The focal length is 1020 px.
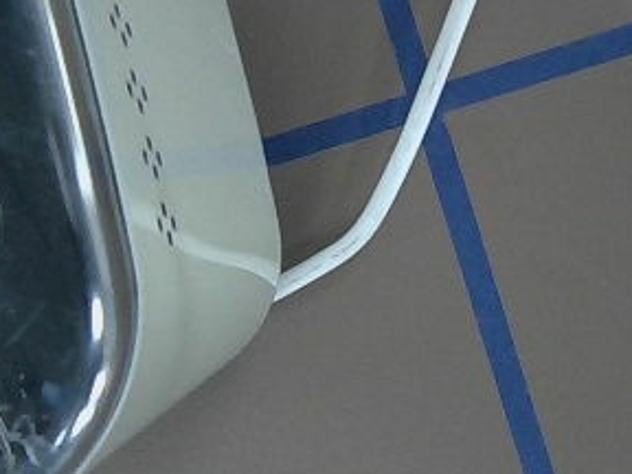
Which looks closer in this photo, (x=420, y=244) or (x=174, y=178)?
(x=174, y=178)

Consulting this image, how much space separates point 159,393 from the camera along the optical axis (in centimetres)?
21.1

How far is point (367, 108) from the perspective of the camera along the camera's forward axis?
34.2 centimetres

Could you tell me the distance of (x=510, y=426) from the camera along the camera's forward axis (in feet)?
1.120

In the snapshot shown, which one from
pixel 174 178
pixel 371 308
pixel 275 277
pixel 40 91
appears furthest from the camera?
pixel 371 308

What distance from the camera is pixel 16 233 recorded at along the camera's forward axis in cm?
17.1

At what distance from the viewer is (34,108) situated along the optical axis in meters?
0.170

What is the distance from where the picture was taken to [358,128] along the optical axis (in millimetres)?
342

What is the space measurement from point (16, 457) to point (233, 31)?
187 mm

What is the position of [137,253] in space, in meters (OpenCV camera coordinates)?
(-0.031, 0.003, 0.181)

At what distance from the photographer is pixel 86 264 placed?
0.172 m

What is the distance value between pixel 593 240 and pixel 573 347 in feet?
0.121

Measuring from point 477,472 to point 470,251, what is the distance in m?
0.076

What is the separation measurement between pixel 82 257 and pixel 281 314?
0.182 metres

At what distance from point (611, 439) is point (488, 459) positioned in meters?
0.042

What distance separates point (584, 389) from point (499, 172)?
0.260 feet

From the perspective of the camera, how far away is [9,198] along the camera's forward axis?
0.171 meters

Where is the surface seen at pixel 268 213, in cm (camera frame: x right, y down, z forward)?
(-1.4, -0.7, 31.5)

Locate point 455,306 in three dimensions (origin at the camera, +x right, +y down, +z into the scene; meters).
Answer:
(0.047, 0.023, 0.342)

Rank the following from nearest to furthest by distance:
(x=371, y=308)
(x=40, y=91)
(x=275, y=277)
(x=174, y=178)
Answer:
(x=40, y=91)
(x=174, y=178)
(x=275, y=277)
(x=371, y=308)

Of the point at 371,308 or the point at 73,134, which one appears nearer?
the point at 73,134

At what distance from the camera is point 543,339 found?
1.110ft

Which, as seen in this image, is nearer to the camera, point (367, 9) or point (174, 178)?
point (174, 178)
